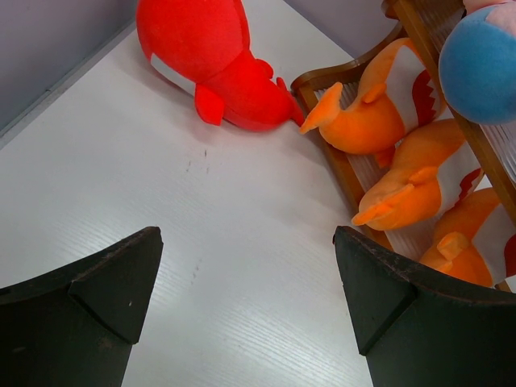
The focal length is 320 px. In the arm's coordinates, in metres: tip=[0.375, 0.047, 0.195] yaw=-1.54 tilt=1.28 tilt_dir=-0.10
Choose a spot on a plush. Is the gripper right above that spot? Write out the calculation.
Plush: at (434, 172)
Going straight down, the gripper lands at: (183, 278)
Offset right in the picture ≈ 0.227 m
Offset up in the picture ≈ 0.100 m
Picture right, in the arm's axes = (cos(yaw), sin(yaw)) = (cos(-1.54), sin(-1.54)) = (0.031, -1.000)
Picture up, in the arm's axes = (-sin(yaw), cos(yaw)) = (1.000, 0.031)
Move = offset right × picture right + offset up × picture up = 0.227 × (0.031, -1.000) + 0.100 × (1.000, 0.031) = (0.107, -0.224) m
Goal = tip + move = (0.375, 0.047) + (0.107, -0.224) = (0.482, -0.177) m
Length of the move = √(0.107² + (-0.224)²) = 0.248 m
Lined up (within 0.02 m)? 0.248 ≥ 0.02, so no
